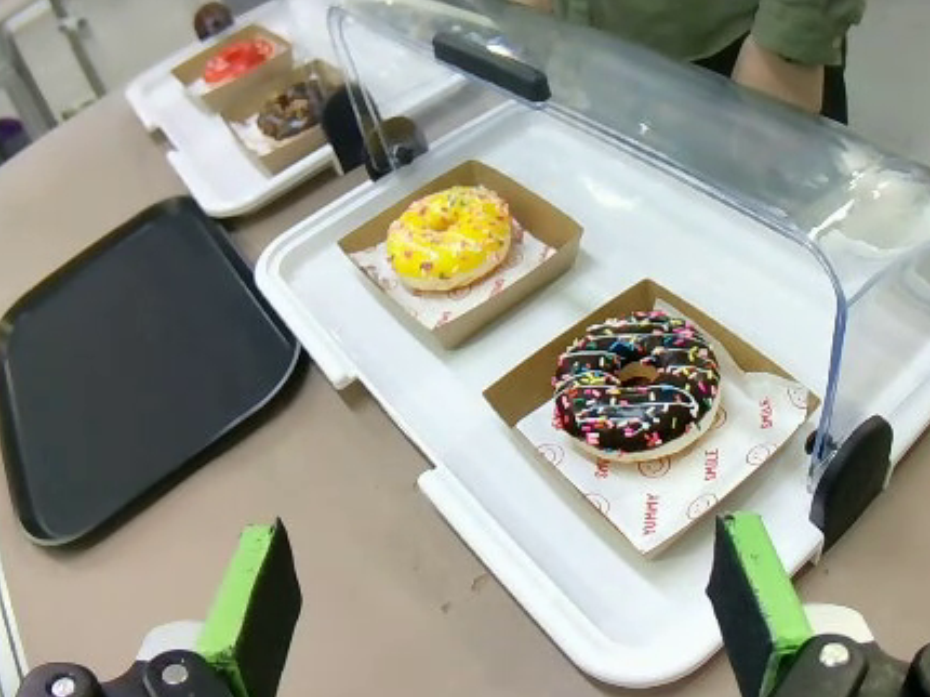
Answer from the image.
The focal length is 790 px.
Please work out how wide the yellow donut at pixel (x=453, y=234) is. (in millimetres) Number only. 86
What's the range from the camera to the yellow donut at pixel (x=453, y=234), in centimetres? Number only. 51.8
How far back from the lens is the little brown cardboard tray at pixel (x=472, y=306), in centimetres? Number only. 51.4
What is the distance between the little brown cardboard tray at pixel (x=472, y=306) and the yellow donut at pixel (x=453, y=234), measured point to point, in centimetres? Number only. 4.9
